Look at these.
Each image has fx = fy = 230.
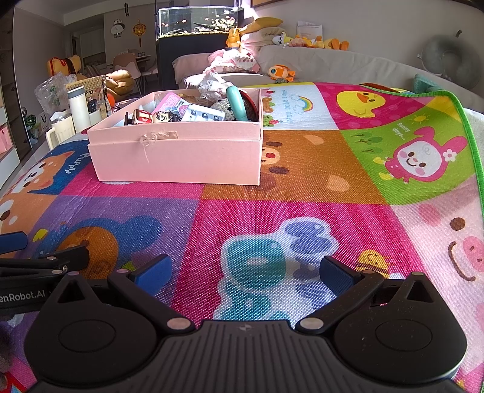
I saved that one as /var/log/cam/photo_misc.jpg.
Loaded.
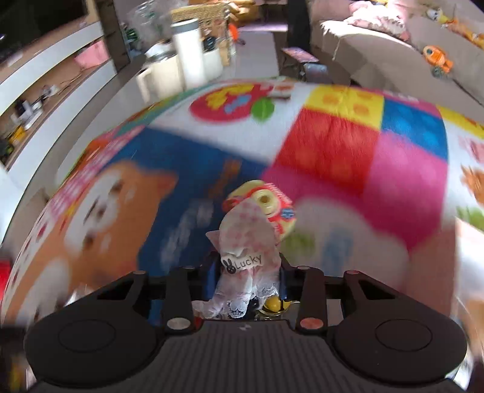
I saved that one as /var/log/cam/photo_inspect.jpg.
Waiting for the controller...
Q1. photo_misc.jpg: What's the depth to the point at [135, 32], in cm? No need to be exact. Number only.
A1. 357

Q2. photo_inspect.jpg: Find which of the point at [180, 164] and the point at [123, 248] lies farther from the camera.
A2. point at [180, 164]

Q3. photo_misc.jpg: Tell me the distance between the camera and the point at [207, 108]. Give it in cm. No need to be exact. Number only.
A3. 25

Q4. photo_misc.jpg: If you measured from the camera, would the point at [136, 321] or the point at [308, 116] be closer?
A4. point at [136, 321]

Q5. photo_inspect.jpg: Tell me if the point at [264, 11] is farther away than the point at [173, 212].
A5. Yep

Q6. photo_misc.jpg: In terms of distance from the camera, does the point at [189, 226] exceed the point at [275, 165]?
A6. Nope

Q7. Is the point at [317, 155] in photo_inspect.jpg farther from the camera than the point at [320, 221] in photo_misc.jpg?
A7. Yep

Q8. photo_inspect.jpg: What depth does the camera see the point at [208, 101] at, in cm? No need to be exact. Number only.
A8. 30

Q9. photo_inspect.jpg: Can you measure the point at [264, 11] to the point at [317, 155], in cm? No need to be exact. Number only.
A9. 384

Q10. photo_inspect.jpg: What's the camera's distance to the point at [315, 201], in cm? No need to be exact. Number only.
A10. 20

